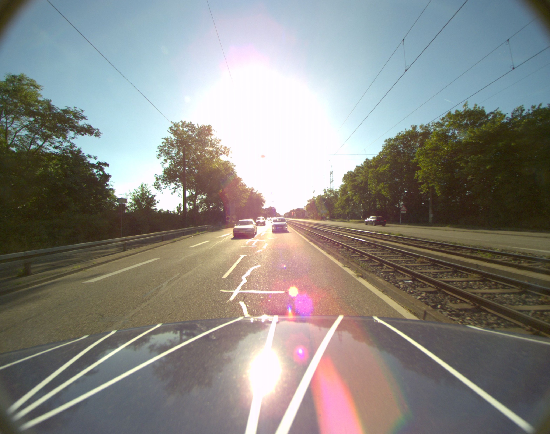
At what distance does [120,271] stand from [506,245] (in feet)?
61.2

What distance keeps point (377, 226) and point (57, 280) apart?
3466cm

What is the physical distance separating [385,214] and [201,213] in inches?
1742

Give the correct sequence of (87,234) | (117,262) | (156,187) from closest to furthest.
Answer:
(117,262)
(87,234)
(156,187)

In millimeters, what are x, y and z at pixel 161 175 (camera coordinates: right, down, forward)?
(-18543, -7032, 31257)

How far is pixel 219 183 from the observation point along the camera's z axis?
3560 centimetres

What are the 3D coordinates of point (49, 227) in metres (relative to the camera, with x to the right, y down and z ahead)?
(-11.26, 0.40, 9.61)

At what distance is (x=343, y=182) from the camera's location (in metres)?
68.7

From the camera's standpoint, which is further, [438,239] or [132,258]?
[438,239]

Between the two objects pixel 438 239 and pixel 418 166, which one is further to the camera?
pixel 418 166

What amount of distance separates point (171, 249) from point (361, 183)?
49.5 meters

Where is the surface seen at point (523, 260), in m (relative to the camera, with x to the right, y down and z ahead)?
(8.34, 1.41, 6.51)

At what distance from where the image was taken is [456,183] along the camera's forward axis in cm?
2923

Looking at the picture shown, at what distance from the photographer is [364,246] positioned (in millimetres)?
10106

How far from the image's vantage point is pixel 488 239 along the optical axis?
1400 cm

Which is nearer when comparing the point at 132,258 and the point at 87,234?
the point at 132,258

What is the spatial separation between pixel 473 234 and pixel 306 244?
1846cm

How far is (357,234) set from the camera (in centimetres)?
1751

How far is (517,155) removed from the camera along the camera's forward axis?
1836 centimetres

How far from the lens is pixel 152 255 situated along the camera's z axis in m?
9.36

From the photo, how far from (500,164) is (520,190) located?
3.02 metres

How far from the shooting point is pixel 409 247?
10.1m

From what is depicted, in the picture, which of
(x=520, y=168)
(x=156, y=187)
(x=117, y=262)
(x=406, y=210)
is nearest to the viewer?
(x=117, y=262)
